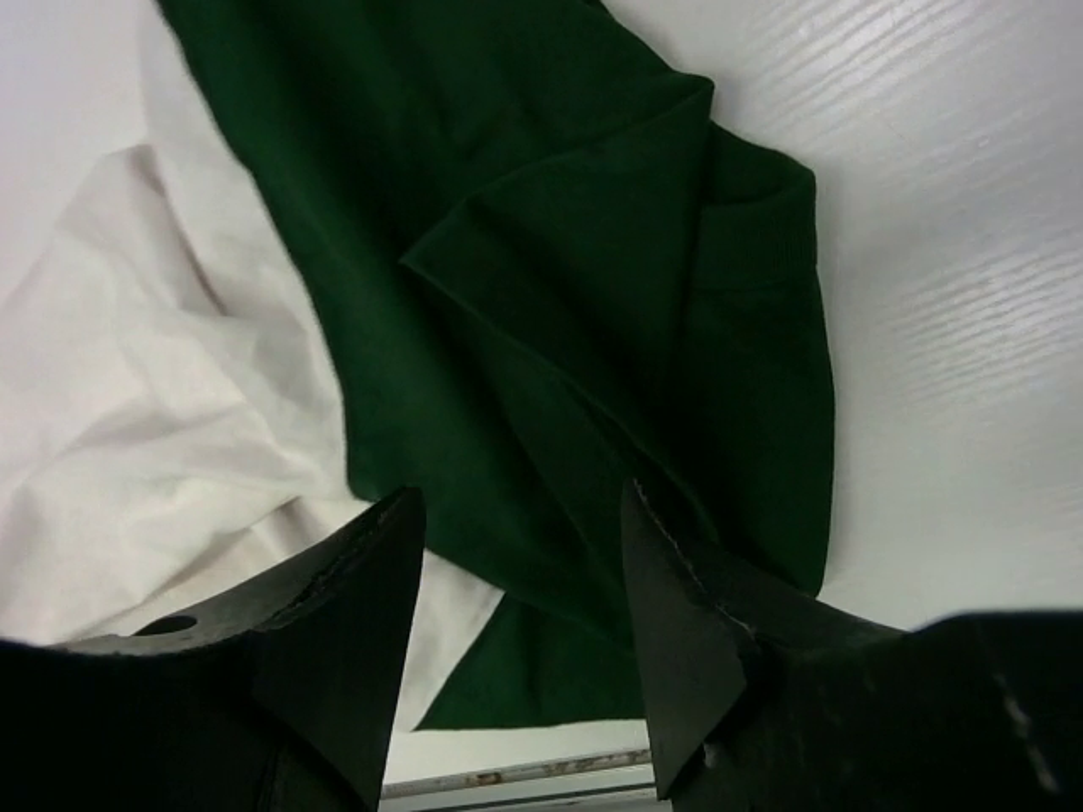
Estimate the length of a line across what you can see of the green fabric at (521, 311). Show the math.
Real span ≈ 16.2 cm
Edge pixels: (341, 378), (812, 204)
Span in pixels = sqrt((812 - 341)^2 + (378 - 204)^2) = 502 px
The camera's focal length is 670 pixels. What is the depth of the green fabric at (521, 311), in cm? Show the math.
Depth = focal length * real span / span in pixels = 670 * 16.2 / 502 = 21.6 cm
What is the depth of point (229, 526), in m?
0.306
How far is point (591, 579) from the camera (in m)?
0.233
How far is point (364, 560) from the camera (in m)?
0.098
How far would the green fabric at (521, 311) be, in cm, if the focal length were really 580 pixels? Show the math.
Depth = focal length * real span / span in pixels = 580 * 16.2 / 502 = 18.7 cm
